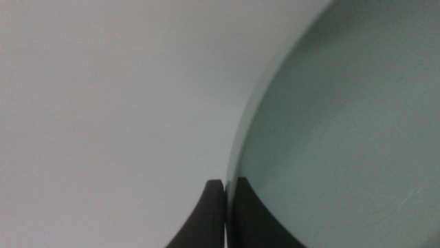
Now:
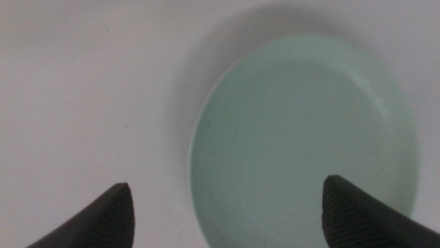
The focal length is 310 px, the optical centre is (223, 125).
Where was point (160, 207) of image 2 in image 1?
[241, 105]
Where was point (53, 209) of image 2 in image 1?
[159, 88]
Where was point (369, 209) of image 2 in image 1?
on the gripper
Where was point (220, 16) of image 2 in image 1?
out of view
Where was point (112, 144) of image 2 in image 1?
[212, 43]
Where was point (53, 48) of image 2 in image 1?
out of view
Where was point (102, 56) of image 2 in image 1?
out of view
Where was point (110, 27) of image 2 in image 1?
out of view
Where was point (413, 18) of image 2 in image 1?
out of view
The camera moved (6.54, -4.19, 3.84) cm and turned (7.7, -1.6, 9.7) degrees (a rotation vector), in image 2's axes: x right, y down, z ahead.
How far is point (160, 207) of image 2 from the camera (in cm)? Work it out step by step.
Same point in image 1: (241, 105)
Lens distortion: small
With the camera's turn undone = (241, 105) rotated by (-7.7, 1.6, -9.7) degrees = (250, 143)
Disparity in x = 250 − 160 = 90 px
Pixels from centre = 250 − 223 = 27 px
Depth = (focal length × move right − pixels from centre × move ahead) / disparity = (310 × 6.54 − 27 × 3.84) / 90 = (2027.4 − 103.68) / 90 = 1923.72 / 90 = 21.4 cm
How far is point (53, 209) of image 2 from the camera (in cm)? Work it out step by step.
Same point in image 1: (159, 88)
Lens distortion: small
With the camera's turn undone = (159, 88) rotated by (-7.7, 1.6, -9.7) degrees = (166, 140)
Disparity in x = 166 − 53 = 113 px
Pixels from centre = 166 − 223 = -57 px
Depth = (focal length × move right − pixels from centre × move ahead) / disparity = (310 × 6.54 − (-57) × 3.84) / 113 = (2027.4 − (-218.88)) / 113 = 2246.28 / 113 = 19.9 cm
